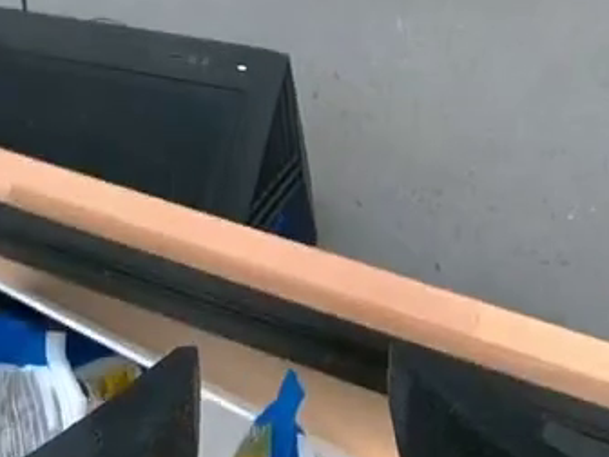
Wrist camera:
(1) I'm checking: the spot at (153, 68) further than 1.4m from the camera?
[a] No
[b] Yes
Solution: [a]
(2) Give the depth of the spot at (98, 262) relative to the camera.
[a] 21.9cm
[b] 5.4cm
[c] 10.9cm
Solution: [a]
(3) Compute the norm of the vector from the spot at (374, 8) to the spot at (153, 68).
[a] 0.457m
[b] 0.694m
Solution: [b]
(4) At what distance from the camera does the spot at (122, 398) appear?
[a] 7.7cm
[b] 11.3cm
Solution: [a]
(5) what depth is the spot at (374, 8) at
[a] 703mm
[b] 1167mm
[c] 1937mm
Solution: [b]
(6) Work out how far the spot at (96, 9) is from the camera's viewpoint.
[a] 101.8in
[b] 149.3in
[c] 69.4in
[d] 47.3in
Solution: [d]
